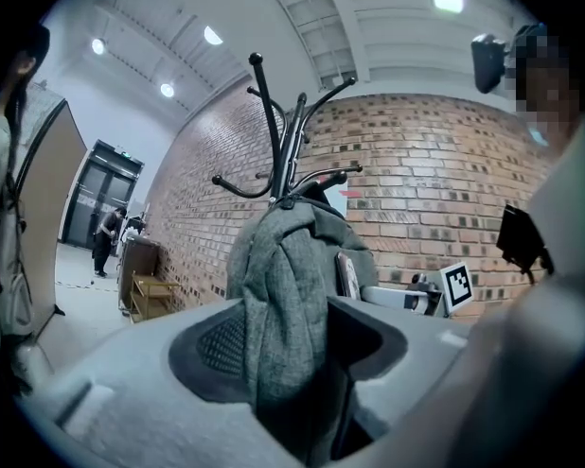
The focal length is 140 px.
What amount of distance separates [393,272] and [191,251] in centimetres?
151.2

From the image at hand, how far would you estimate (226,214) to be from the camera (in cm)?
104.5

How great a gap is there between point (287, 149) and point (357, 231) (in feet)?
1.534

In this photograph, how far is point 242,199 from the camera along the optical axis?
99.7 centimetres

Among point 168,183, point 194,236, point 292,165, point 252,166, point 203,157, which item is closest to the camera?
point 292,165

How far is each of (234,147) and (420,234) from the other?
5.373 feet

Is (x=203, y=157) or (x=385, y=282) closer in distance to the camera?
(x=385, y=282)

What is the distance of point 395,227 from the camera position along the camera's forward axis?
0.535 meters

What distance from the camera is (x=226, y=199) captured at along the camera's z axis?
109.2 cm

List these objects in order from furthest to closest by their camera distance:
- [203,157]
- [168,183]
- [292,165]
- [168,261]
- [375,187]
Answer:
[168,183], [203,157], [168,261], [375,187], [292,165]

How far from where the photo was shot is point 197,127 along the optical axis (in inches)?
96.22

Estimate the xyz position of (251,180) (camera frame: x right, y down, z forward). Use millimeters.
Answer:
(-308, -405, 1008)

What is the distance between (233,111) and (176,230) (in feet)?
6.257

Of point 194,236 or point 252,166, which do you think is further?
point 194,236

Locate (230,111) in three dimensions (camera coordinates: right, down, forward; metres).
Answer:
(-0.981, -1.953, 1.731)

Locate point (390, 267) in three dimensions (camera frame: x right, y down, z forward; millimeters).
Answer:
(399, 136, 511)

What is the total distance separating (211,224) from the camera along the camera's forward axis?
1109mm

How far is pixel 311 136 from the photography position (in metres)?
0.850

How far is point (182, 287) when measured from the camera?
1138 mm

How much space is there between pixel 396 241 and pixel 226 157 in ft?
5.161

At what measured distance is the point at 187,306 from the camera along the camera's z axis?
40.94 inches

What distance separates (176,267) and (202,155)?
1517mm

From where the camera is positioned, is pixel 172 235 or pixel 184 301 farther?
pixel 172 235
